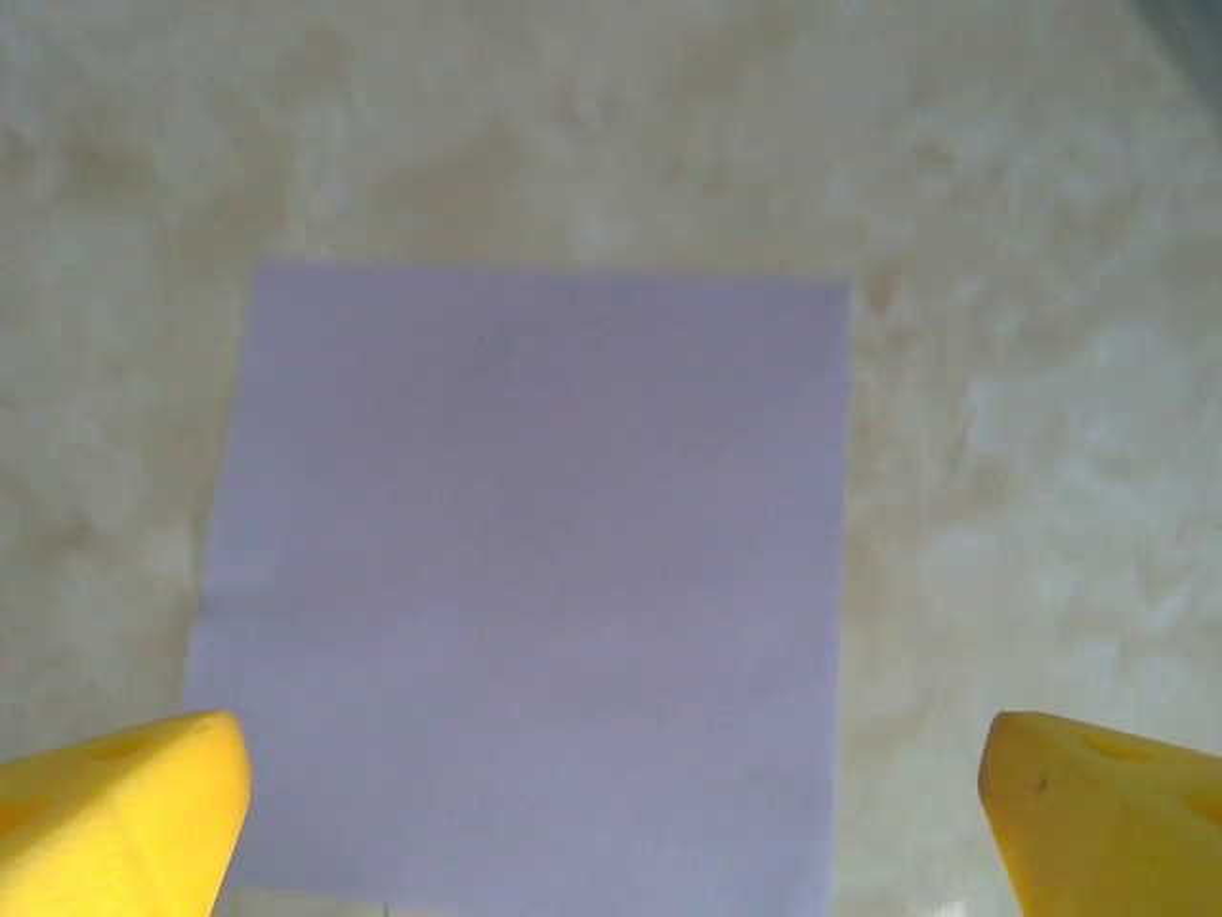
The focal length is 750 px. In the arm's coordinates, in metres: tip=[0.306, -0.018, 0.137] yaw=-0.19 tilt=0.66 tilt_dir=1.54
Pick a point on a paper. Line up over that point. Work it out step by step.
Paper: at (516, 631)
Spot straight below the gripper: (667, 674)
Gap right in the picture ≈ -0.045 m
Gap up in the picture ≈ 0.013 m
Picture right, in the arm's axes = (cos(yaw), sin(yaw)) = (cos(-0.19), sin(-0.19)) = (0.982, -0.189)
Picture up, in the arm's axes = (-sin(yaw), cos(yaw)) = (0.189, 0.982)
Move = gap right × picture right + gap up × picture up = -0.045 × (0.982, -0.189) + 0.013 × (0.189, 0.982) = (-0.042, 0.021) m
New position = tip + move = (0.306, -0.018) + (-0.042, 0.021) = (0.264, 0.003) m
Distance to move = √((-0.042)² + 0.021²) = 0.047 m
Lined up to begin with (within 0.02 m)? 0.047 ≥ 0.02, so no
